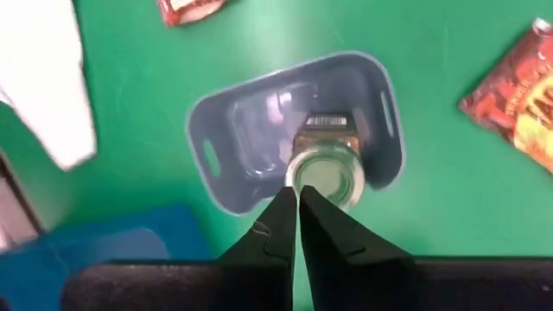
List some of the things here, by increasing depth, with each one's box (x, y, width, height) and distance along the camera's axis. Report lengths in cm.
glass jar: [285, 114, 80, 97]; 14.2 cm
red snack bag: [460, 19, 93, 153]; 21.4 cm
gray plastic bin: [187, 52, 218, 162]; 27.5 cm
white cloth: [0, 0, 96, 169]; 29.1 cm

